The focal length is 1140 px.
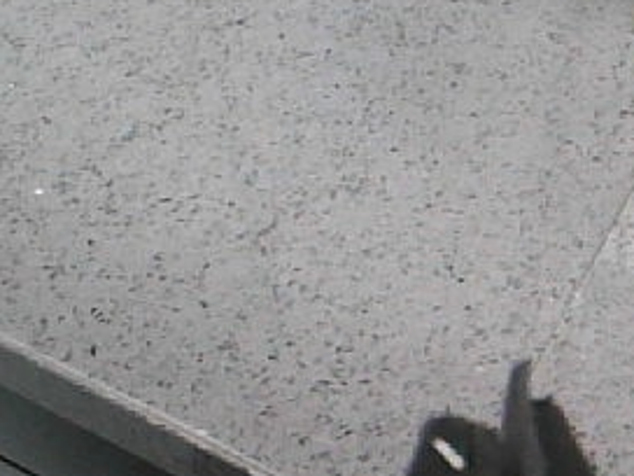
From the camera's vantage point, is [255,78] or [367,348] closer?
[367,348]

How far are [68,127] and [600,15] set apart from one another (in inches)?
7.91

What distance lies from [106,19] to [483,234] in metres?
0.175

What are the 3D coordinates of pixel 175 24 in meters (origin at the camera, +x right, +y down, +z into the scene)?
(-0.053, -0.081, 0.447)

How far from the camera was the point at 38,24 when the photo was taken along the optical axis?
0.453m

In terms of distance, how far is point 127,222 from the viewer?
0.391m

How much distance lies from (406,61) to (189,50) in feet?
0.266

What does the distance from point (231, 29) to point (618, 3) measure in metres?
0.150

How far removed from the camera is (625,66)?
413 millimetres

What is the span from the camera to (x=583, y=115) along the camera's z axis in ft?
1.317

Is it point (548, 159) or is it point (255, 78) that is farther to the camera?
point (255, 78)

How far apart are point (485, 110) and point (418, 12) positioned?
57 millimetres

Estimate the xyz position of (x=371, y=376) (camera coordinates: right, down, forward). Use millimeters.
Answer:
(17, 42, 348)

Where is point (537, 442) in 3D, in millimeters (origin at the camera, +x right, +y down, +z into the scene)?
(20, 18, 103)

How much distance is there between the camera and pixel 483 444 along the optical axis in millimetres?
104

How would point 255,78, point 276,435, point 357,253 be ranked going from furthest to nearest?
1. point 255,78
2. point 357,253
3. point 276,435

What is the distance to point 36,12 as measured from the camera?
45.6cm

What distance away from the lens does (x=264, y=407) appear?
1.134 feet

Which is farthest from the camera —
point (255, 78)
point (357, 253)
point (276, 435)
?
point (255, 78)

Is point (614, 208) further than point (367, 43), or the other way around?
point (367, 43)

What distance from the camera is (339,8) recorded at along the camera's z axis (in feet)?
1.459

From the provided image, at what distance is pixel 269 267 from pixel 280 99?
0.242 feet

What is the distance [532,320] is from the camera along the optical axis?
0.354 meters
